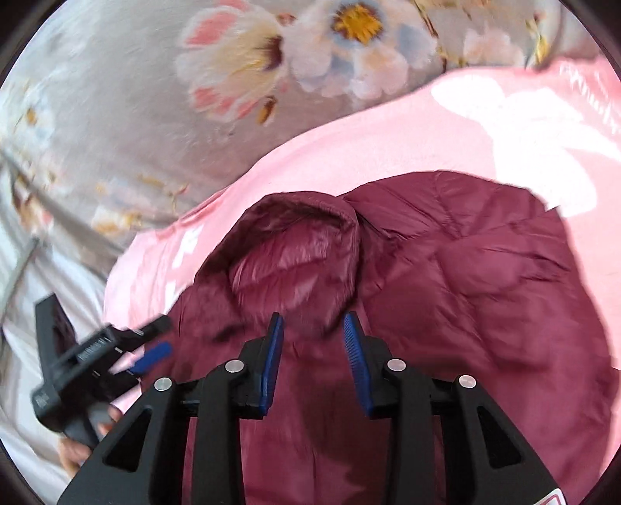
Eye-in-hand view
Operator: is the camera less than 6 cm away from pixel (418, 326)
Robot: No.
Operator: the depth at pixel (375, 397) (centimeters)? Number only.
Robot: 6.6
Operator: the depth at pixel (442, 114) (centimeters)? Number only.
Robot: 24.1
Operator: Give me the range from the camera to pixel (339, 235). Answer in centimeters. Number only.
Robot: 19.5
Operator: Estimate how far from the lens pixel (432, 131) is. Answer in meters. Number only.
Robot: 0.235
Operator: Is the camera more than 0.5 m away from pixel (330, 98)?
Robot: No.
